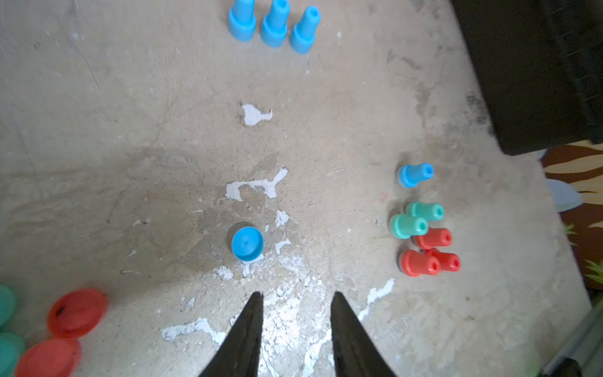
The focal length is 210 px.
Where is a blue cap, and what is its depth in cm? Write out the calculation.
Location: (247, 244)
Endpoints: (231, 244), (263, 244)
Span in the image = 263 − 231 = 32 px
Actual span ≈ 2.6 cm
Depth = focal length × actual span / span in the image = 210 × 2.6 / 32 = 17.1 cm
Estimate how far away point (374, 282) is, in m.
0.222
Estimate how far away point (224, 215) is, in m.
0.180
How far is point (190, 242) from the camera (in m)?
0.167
